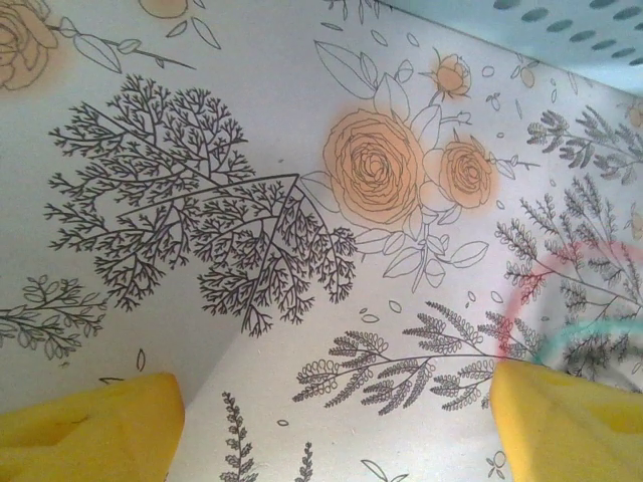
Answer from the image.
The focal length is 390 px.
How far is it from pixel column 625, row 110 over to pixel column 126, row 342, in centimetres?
about 25.8 cm
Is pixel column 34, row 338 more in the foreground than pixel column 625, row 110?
yes
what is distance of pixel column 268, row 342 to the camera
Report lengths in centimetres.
about 10.7 cm
